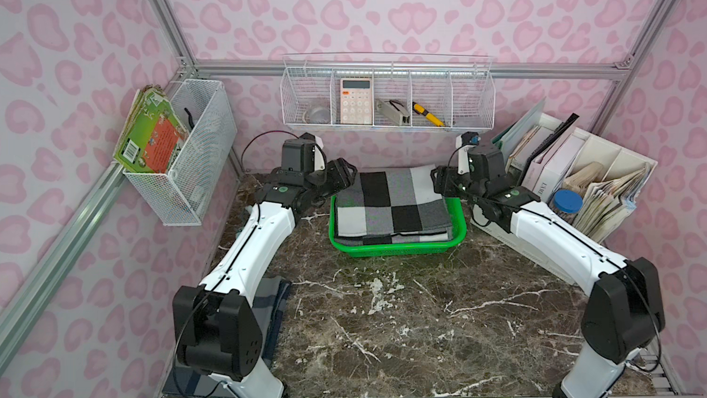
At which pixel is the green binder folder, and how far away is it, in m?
(506, 140), 0.860 m
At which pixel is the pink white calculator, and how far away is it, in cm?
(352, 111), 97.0 cm
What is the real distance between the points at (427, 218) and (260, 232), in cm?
52.4
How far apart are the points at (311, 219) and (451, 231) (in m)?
0.440
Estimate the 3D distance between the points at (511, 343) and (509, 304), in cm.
10.1
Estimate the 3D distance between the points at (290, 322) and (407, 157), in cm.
64.9
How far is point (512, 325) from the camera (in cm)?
88.7
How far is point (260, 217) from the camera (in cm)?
56.4
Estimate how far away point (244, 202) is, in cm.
115.2
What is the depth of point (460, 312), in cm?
90.9
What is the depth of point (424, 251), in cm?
99.0
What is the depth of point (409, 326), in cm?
88.8
